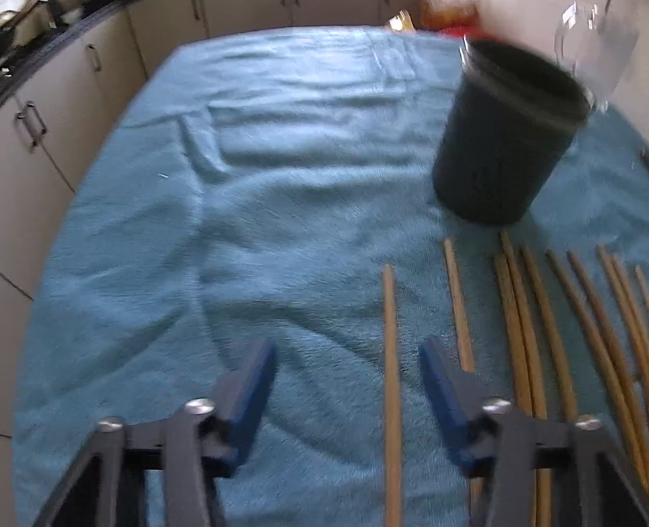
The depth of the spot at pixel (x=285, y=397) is 142mm.
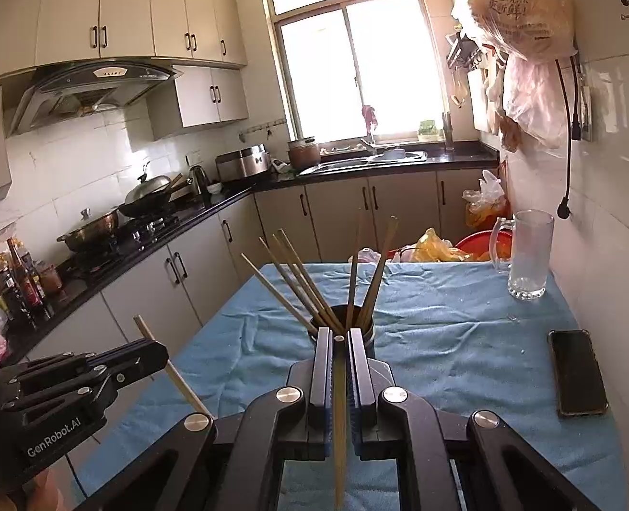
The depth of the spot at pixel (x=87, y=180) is 1210mm.
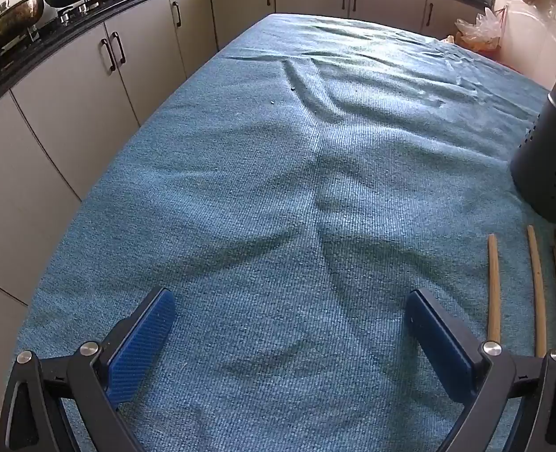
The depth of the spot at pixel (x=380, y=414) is 85mm.
